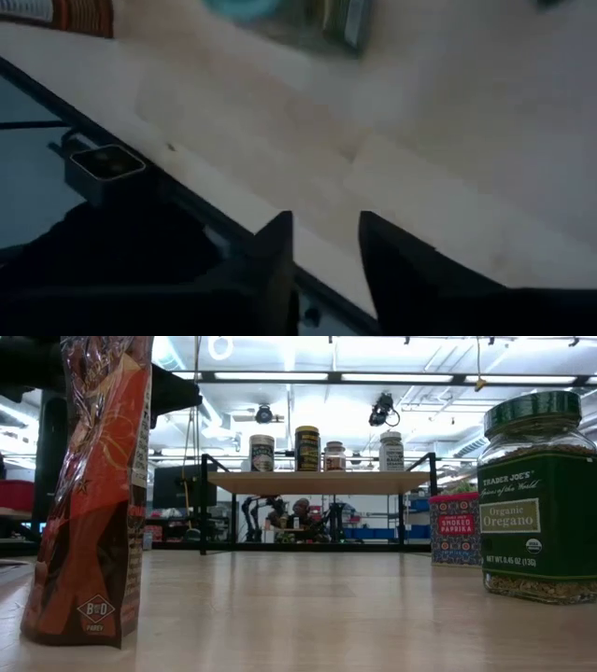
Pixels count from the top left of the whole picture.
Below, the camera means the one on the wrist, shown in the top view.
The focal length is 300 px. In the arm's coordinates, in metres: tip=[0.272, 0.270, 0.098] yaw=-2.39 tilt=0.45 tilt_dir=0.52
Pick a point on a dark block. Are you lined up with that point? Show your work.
Dark block: at (102, 163)
Spot straight below the gripper: (381, 162)
Offset right in the image ~ -0.210 m
Offset up in the image ~ -0.013 m
Image right, in the arm's axes = (cos(yaw), sin(yaw)) = (cos(-2.39), sin(-2.39)) = (-0.731, -0.683)
Image up, in the arm's axes = (-sin(yaw), cos(yaw)) = (0.683, -0.731)
Move = offset right * image right + offset up * image up = -0.210 * (-0.731, -0.683) + (-0.013) * (0.683, -0.731) = (0.145, 0.153) m
Goal = tip + move = (0.272, 0.270) + (0.145, 0.153) = (0.417, 0.423) m
Length of the move = sqrt(0.145**2 + 0.153**2) = 0.211 m
Lined up (within 0.02 m)? 0.211 >= 0.02, so no
